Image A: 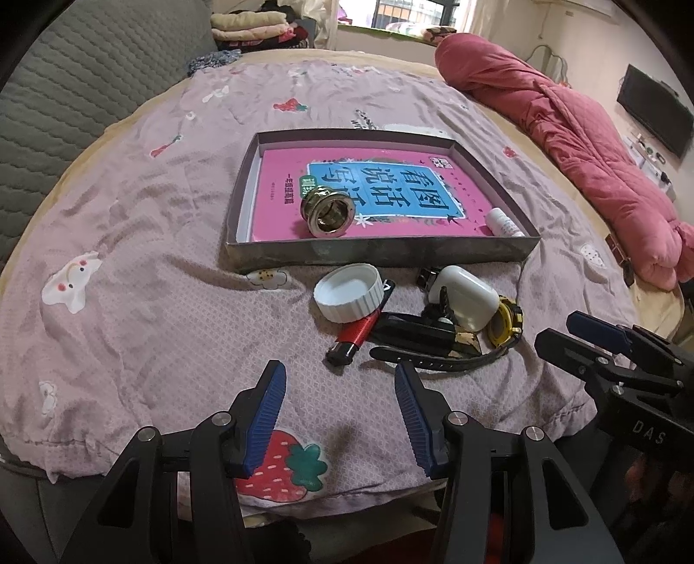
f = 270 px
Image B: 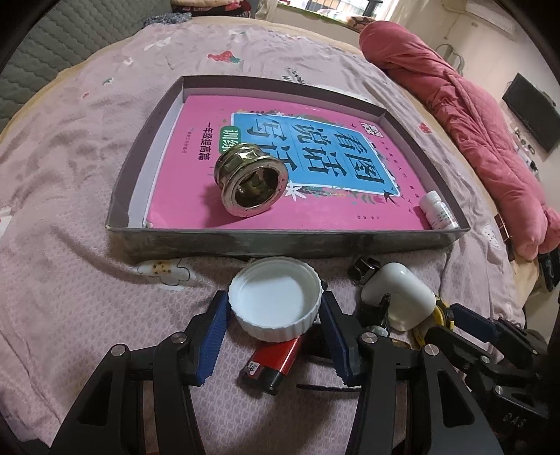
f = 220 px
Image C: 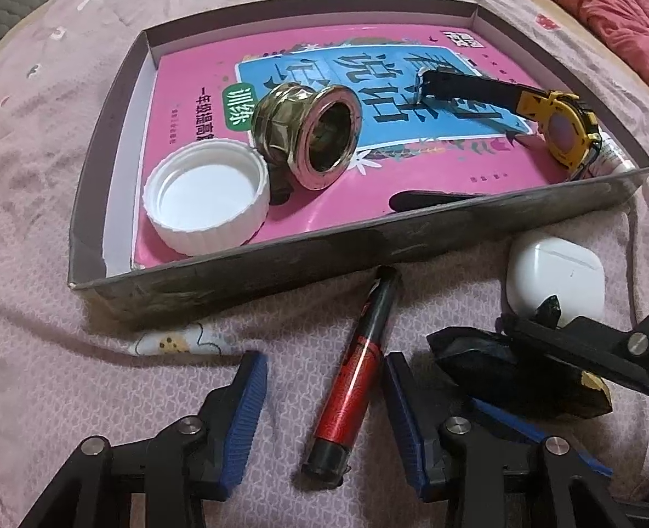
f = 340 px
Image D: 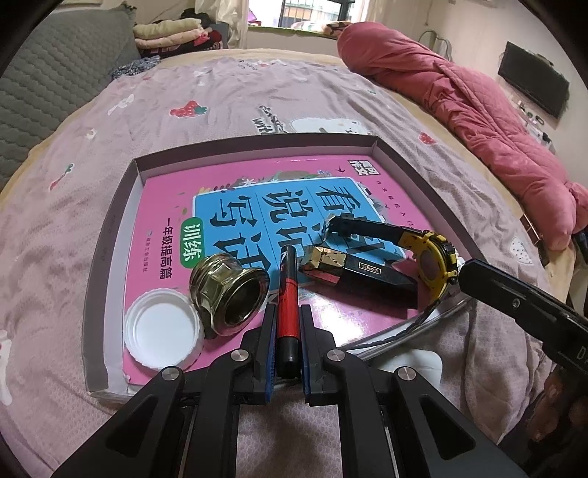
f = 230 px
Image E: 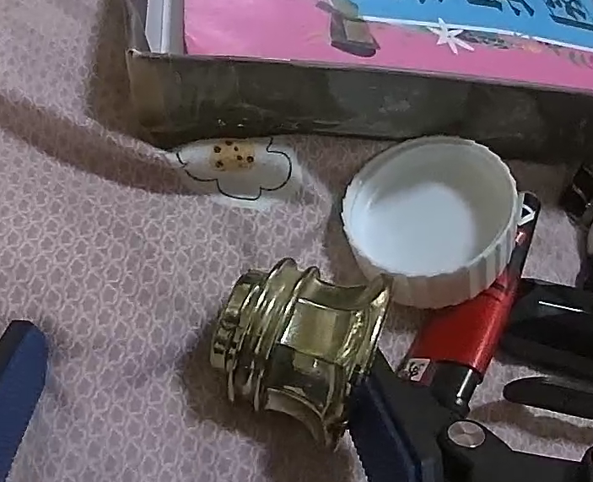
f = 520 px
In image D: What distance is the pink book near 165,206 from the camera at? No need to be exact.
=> 187 millimeters.
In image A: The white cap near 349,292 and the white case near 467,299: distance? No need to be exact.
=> 97 millimeters.
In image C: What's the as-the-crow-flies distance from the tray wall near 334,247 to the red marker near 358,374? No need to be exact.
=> 41 millimeters.
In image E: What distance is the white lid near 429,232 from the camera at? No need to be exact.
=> 141 millimeters.
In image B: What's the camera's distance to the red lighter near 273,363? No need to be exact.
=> 99 millimeters.
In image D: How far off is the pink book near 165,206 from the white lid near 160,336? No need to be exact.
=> 126 millimeters.
